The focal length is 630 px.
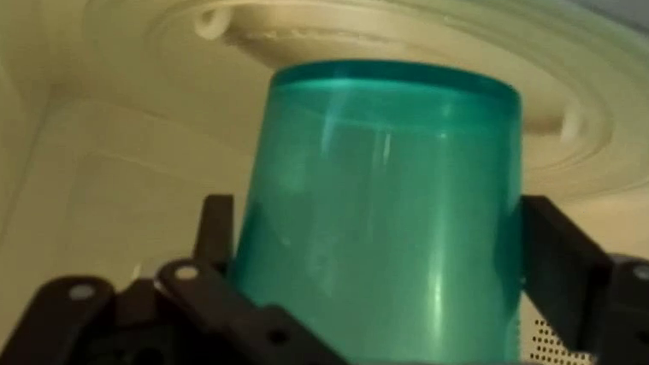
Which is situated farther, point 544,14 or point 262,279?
point 544,14

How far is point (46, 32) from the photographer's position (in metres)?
0.265

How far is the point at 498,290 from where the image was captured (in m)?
0.152

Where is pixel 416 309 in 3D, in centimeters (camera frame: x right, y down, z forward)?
(2.0, 2.8, 14.3)

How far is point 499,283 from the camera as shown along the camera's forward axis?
0.152 meters

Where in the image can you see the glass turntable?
(642, 95)

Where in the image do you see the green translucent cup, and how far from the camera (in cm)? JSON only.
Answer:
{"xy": [386, 215], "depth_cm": 14.5}

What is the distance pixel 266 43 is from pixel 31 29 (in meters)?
0.095

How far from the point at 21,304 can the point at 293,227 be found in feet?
0.896

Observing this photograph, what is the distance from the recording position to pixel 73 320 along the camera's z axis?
0.329 feet

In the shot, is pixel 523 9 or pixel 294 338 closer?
pixel 294 338

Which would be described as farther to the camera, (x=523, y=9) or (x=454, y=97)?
(x=523, y=9)

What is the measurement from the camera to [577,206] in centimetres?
34.4

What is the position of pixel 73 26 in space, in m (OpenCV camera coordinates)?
(-0.106, -0.066, 0.253)

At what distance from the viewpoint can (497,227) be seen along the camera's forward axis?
15.4cm

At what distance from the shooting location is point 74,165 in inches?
14.22

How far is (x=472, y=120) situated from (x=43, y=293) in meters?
0.103

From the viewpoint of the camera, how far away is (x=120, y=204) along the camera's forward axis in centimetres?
37.7

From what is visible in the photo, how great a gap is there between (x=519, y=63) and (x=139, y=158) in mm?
248
